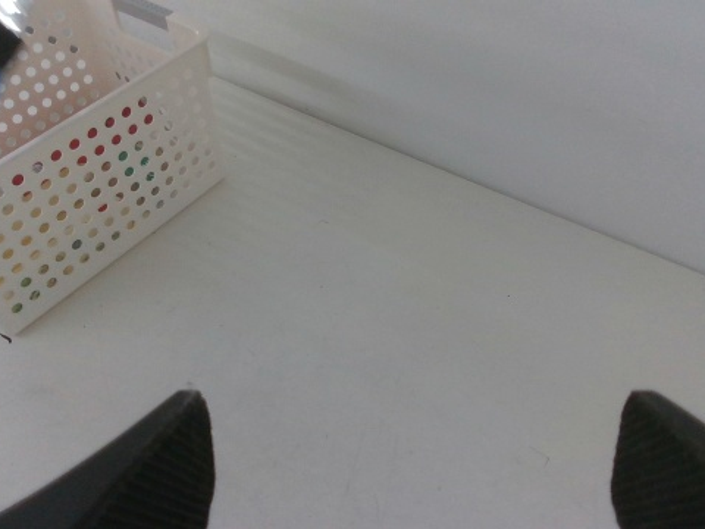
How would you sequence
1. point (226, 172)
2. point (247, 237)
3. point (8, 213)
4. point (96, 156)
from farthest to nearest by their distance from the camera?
point (226, 172), point (247, 237), point (96, 156), point (8, 213)

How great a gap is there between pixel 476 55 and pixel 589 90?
0.097 meters

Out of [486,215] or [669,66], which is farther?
[486,215]

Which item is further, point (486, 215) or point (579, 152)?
point (486, 215)

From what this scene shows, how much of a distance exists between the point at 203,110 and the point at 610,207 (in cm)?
35.6

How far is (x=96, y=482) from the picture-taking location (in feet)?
0.281

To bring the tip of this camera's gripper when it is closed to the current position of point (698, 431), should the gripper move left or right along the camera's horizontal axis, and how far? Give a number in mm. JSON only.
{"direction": "right", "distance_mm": 40}

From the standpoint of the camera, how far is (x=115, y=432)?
465mm

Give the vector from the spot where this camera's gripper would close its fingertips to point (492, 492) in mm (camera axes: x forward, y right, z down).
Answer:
(302, 78, 114)

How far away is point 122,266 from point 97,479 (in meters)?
0.507

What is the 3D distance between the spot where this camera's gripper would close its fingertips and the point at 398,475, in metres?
0.333

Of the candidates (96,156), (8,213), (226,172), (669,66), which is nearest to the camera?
(669,66)

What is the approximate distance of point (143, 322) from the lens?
1.717 ft

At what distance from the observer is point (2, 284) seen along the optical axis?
1.629 feet

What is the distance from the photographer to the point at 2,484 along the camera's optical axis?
0.447 metres

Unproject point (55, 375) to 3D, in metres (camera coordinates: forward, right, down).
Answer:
(0.499, -0.218, 0.081)

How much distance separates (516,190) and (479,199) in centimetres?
3.9

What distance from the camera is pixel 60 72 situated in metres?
0.638

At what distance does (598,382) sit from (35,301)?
42.8 centimetres

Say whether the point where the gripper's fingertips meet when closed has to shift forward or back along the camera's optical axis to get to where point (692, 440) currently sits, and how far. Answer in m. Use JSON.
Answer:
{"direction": "back", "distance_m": 0.025}

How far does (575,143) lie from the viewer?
0.531 metres

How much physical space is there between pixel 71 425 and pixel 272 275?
182 millimetres

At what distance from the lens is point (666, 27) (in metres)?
0.423

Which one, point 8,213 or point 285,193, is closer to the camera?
point 8,213

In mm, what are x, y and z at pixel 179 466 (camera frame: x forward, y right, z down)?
(104, -26, 31)

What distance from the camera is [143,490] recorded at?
91 mm

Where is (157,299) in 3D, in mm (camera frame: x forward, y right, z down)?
(540, -156, 28)
